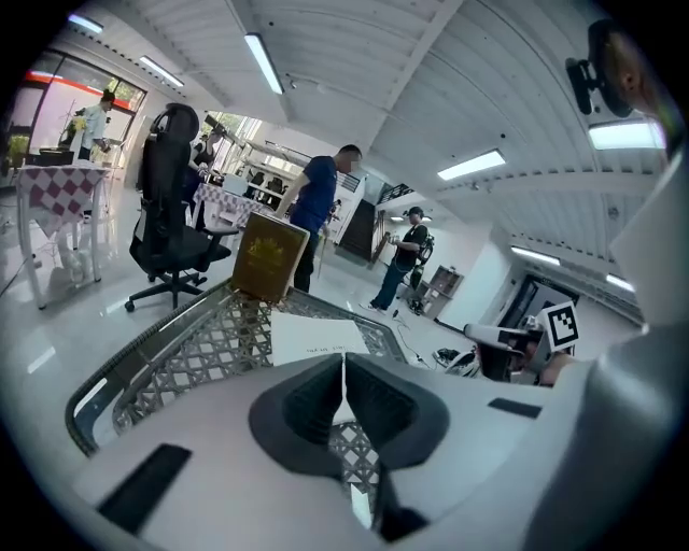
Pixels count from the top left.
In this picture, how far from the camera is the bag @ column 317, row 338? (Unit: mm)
391 millimeters
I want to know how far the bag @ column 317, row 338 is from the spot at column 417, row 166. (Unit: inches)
151.5 inches
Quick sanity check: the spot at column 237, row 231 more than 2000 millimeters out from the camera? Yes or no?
no
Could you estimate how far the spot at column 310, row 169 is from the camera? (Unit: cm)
106.9 centimeters
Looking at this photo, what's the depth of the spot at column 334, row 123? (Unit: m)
2.572 meters
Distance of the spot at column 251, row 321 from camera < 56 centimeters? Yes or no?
yes
